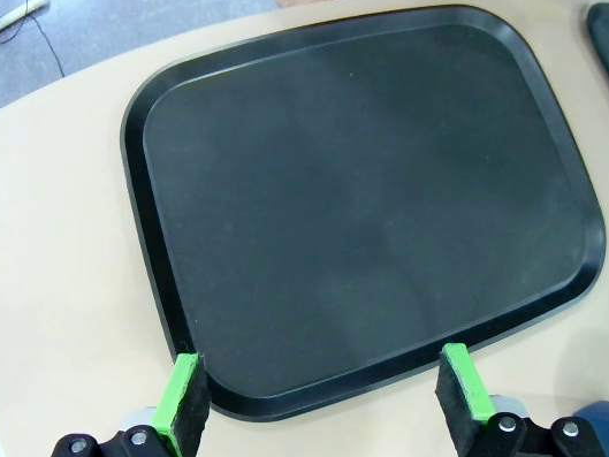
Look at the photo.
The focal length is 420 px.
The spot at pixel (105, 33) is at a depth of 1236 millimeters.
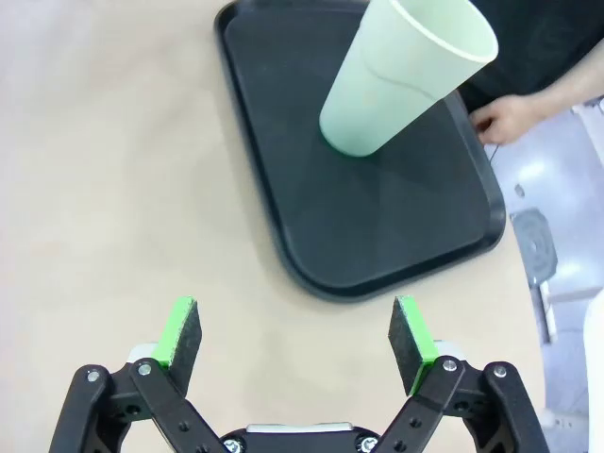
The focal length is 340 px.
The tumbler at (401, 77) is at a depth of 196 millimeters.
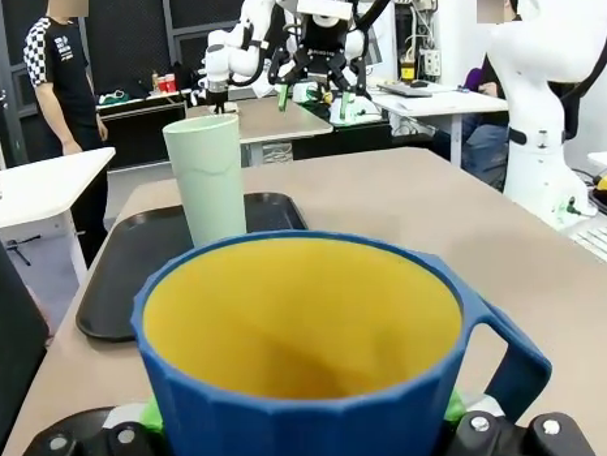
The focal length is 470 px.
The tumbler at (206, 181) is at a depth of 509 millimeters.
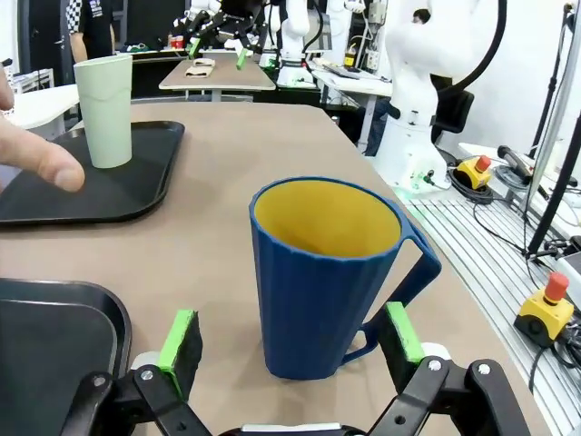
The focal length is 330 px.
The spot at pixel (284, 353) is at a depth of 184 millimeters.
